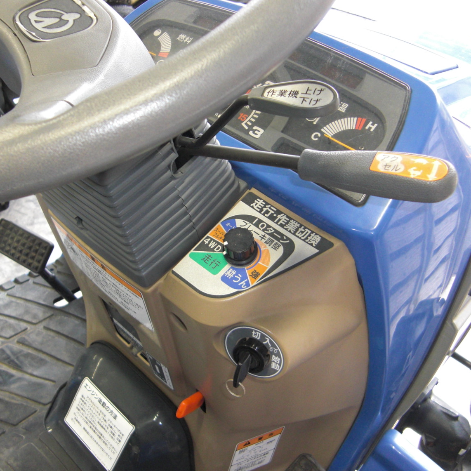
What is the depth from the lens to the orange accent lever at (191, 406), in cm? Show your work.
Edges: (175, 414), (203, 396)
Actual size across the view ~ 3.8 cm
Apparent size = sqrt((203 - 175)**2 + (414 - 396)**2) = 33 px
Focal length ~ 530 px
Depth = focal length * actual size / apparent size = 530 * 3.8 / 33 = 61.0 cm
